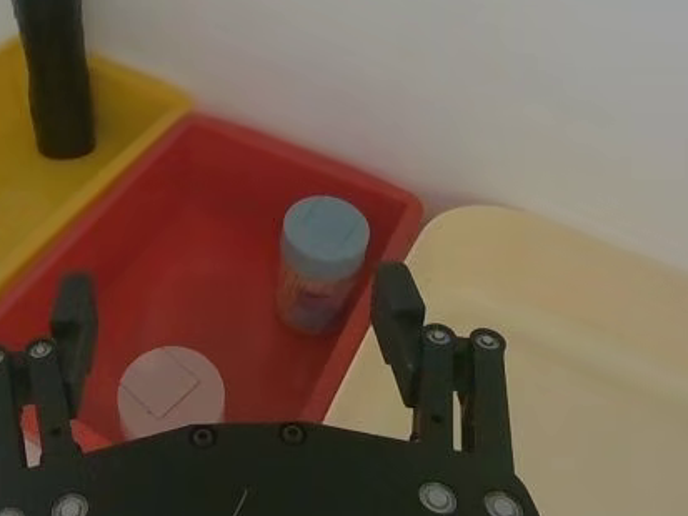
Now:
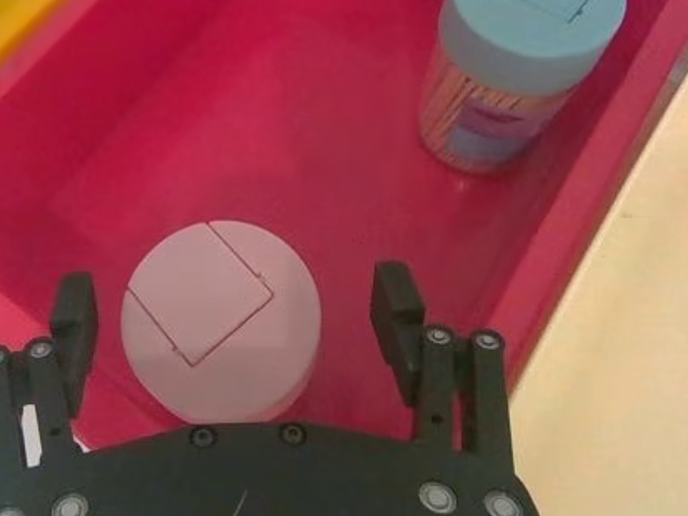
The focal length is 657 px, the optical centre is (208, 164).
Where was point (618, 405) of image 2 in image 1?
hidden
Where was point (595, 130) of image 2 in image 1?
[360, 297]
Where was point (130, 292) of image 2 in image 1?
[121, 385]
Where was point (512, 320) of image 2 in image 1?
[322, 391]
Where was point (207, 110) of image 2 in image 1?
[142, 303]
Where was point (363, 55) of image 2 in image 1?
[240, 267]
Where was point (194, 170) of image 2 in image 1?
[135, 341]
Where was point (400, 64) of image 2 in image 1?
[262, 272]
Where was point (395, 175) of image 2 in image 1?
[263, 339]
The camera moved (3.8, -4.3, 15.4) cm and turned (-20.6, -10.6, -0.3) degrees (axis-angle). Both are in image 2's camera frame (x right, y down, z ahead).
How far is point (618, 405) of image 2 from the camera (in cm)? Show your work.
Match in image 1: hidden, so can't triangulate
Depth by eye ≈ 21.5 cm
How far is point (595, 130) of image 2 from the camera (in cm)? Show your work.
Match in image 1: (360, 297)
Lens distortion: small
With the camera's turn undone = (360, 297) rotated by (20.6, 10.6, 0.3) degrees = (495, 59)
Disparity in x = 495 - 595 = -100 px
Pixels from centre = 495 - 208 = 287 px
Depth = (focal length · move right - pixels from centre · move ahead) / disparity = (657 · 3.8 - 287 · 15.4) / (-100) = (2496.6 - 4419.8) / (-100) = -1923.2 / (-100) = 19.2 cm
